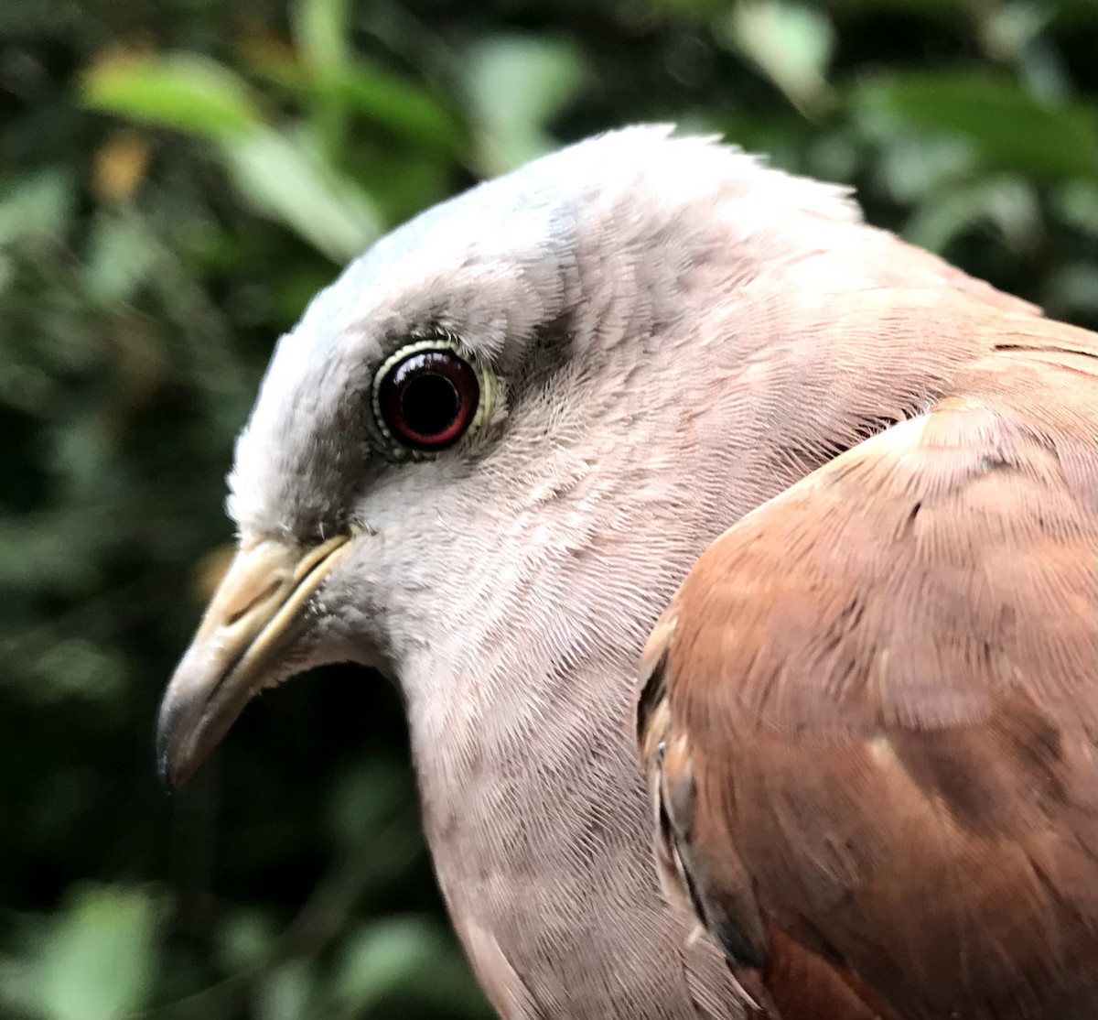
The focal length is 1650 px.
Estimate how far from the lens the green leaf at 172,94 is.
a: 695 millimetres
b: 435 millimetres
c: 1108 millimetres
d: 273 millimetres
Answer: d
